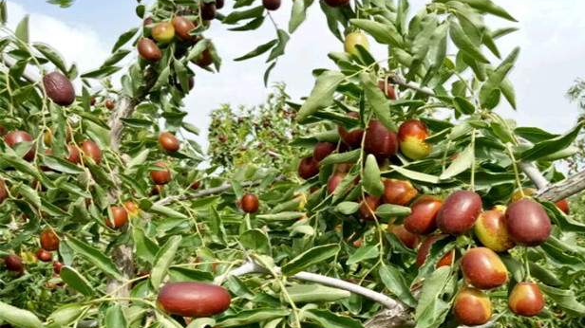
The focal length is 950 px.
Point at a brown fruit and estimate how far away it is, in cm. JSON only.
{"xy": [193, 299], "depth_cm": 52.1}
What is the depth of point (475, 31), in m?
0.627
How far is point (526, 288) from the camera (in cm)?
58.6
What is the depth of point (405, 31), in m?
0.652
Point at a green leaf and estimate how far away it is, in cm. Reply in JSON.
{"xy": [345, 326], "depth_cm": 57.2}
